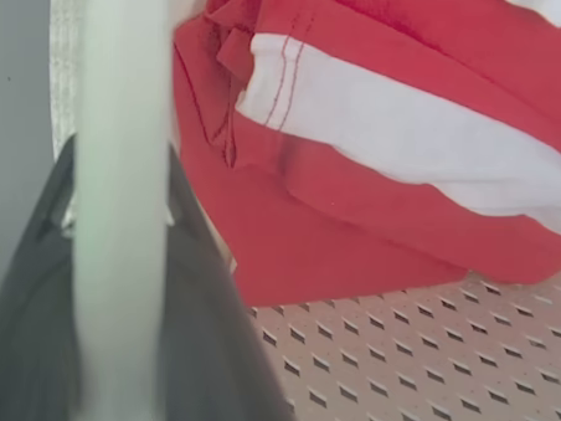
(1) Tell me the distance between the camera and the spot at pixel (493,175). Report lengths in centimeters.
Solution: About 27.0 centimeters.
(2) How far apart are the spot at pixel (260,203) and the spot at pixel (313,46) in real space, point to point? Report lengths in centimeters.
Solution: About 7.6 centimeters.
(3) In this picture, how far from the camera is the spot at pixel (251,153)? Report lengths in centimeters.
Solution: About 25.8 centimeters.
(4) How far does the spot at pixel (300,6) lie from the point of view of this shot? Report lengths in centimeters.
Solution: About 23.8 centimeters.
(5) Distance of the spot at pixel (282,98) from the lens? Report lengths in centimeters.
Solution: About 23.8 centimeters.
